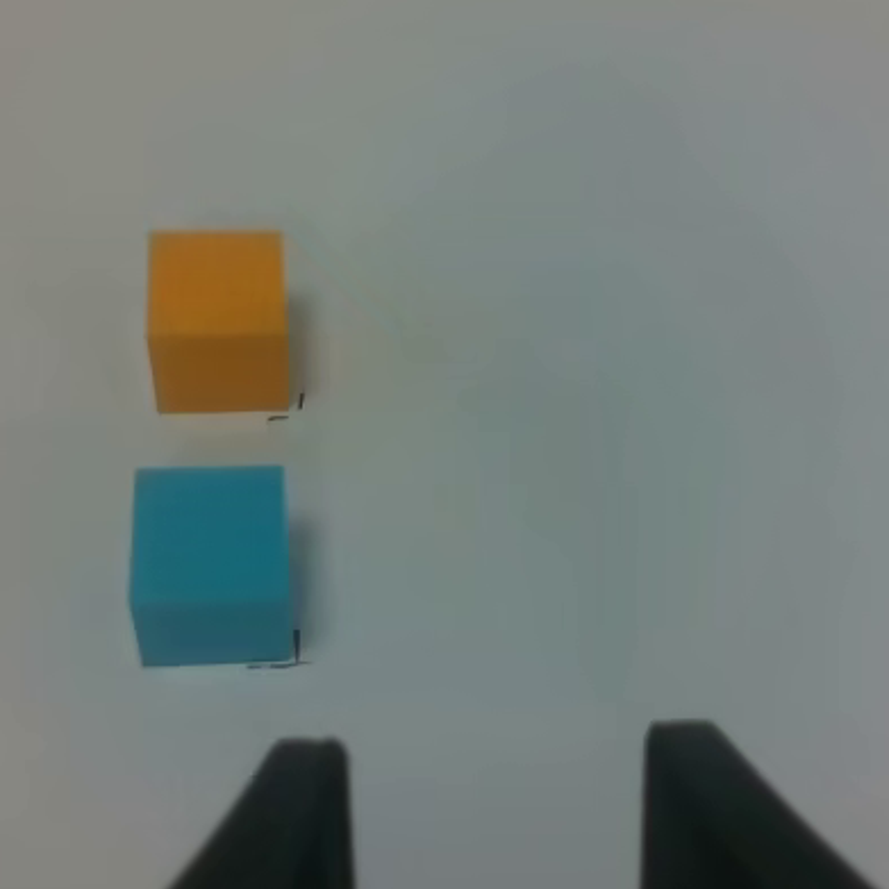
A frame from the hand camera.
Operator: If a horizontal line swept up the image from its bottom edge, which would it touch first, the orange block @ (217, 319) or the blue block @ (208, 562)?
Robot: The blue block.
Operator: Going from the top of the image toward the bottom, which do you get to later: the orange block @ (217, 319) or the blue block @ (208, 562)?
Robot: The blue block.
